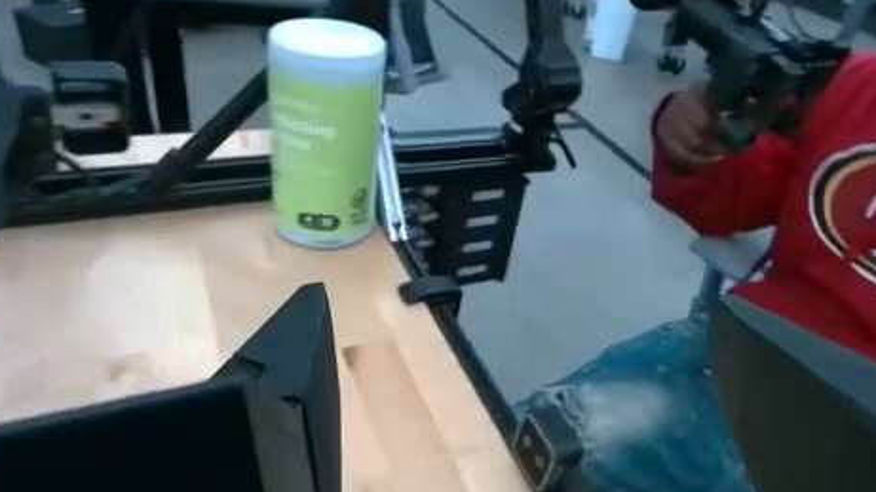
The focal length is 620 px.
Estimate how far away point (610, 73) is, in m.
4.250
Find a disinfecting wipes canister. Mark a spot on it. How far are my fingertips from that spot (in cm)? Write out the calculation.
Where the fingertips would meet: at (582, 317), depth ≈ 11.0 cm
Disinfecting wipes canister: at (323, 52), depth ≈ 55.4 cm
Ahead = object depth − fingertip depth = 55.4 − 11.0 = 44.4 cm
Right of the fingertips ≈ -19.2 cm
Down from the fingertips ≈ -16.1 cm
Total distance = √(ahead² + right² + down²) = √(44.4² + (-19.2)² + (-16.1)²) = 51.0 cm
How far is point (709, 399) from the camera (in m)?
0.797
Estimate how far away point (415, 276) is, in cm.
64.4
